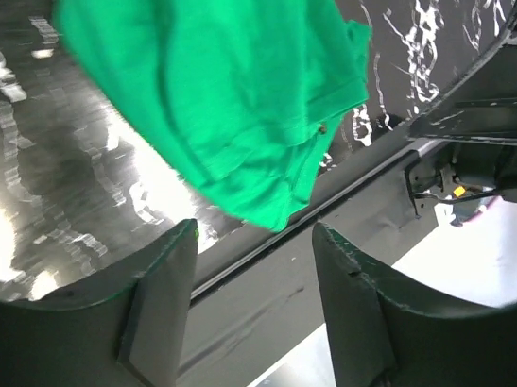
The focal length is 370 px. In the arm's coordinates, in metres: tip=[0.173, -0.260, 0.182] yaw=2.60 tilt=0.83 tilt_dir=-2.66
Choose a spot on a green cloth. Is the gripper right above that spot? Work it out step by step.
Green cloth: at (228, 56)
Where the gripper would land: (149, 173)
Gap right in the picture ≈ 0.056 m
Gap up in the picture ≈ 0.092 m
Picture right, in the arm's axes = (cos(yaw), sin(yaw)) = (cos(2.60), sin(2.60)) = (-0.857, 0.516)
Picture up, in the arm's axes = (-sin(yaw), cos(yaw)) = (-0.516, -0.857)
Move = gap right · picture right + gap up · picture up = 0.056 · (-0.857, 0.516) + 0.092 · (-0.516, -0.857) = (-0.095, -0.050) m
Target = tip + move = (0.173, -0.260) + (-0.095, -0.050) = (0.078, -0.310) m
Distance to move = √((-0.095)² + (-0.050)²) = 0.107 m
Lined up (within 0.02 m)? 0.107 ≥ 0.02, so no
